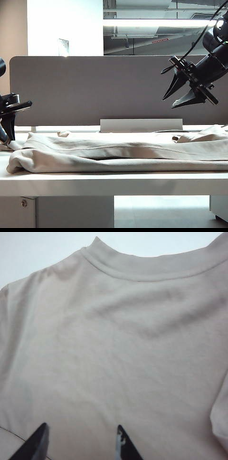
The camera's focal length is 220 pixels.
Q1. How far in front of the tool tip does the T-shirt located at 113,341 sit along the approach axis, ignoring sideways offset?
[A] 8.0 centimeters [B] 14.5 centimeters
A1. B

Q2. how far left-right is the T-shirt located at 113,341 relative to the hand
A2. Right: 1.9 centimeters

